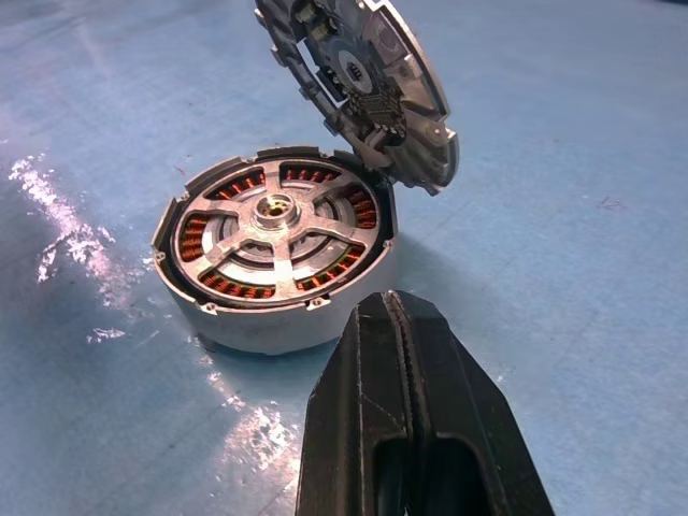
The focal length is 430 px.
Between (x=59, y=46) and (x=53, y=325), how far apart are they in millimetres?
398

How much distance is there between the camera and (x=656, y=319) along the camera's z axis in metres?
0.172

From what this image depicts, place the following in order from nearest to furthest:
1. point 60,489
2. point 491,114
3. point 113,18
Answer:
point 60,489, point 491,114, point 113,18

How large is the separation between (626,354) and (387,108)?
0.427ft

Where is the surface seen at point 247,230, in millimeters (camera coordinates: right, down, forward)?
(-37, -11, 176)

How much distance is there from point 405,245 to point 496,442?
153 mm

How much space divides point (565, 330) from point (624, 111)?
0.611 feet

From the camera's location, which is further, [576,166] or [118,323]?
[576,166]

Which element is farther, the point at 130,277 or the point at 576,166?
the point at 576,166

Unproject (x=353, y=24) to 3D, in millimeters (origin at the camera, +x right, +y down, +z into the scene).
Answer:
(4, -67, 122)

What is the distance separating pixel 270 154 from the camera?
20.3 cm

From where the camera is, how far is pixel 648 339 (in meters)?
0.166

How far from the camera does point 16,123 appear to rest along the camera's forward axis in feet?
1.091

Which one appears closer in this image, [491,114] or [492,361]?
[492,361]

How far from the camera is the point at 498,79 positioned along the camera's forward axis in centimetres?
31.4

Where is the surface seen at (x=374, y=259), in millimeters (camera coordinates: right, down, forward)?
(14, 1, 163)

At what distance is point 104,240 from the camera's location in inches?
8.83

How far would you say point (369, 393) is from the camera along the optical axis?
0.213 ft

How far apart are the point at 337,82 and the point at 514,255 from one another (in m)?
0.113

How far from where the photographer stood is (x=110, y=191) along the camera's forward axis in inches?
10.06

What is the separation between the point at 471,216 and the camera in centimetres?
21.9

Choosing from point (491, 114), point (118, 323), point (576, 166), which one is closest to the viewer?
point (118, 323)

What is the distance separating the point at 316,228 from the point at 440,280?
0.203 feet
